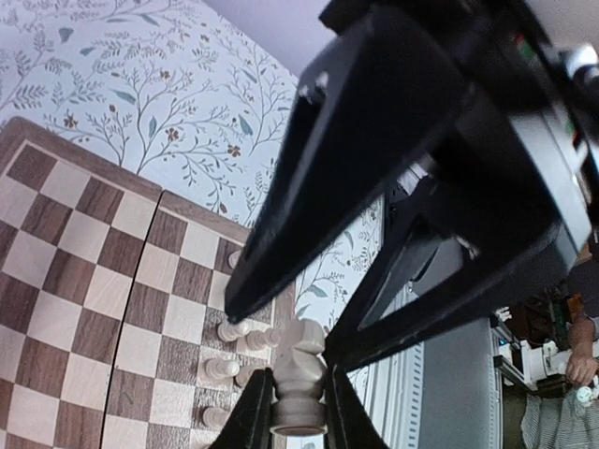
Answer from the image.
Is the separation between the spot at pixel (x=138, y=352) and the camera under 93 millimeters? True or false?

false

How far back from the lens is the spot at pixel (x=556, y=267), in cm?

The camera is 6.7 centimeters from the spot at pixel (x=556, y=267).

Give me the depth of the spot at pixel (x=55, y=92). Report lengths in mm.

About 223 millimeters from the camera.

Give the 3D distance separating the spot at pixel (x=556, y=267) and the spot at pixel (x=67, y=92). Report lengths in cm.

The distance is about 35.9 centimeters.

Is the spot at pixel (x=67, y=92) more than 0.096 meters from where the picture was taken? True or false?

true

